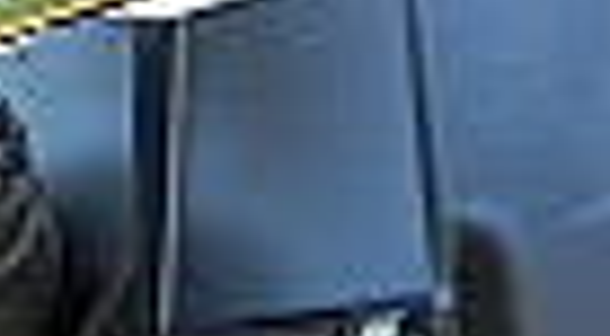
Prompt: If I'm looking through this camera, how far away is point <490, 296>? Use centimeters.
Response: Around 40.2 centimeters

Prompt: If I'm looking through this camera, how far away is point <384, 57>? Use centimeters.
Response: Around 50.0 centimeters

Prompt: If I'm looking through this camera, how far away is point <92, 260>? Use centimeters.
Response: Around 49.6 centimeters

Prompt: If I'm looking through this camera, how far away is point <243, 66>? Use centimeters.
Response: Around 54.6 centimeters

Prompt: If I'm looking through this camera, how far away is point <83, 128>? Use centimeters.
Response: Around 53.8 centimeters

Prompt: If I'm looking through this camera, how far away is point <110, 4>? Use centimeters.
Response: Around 86.6 centimeters

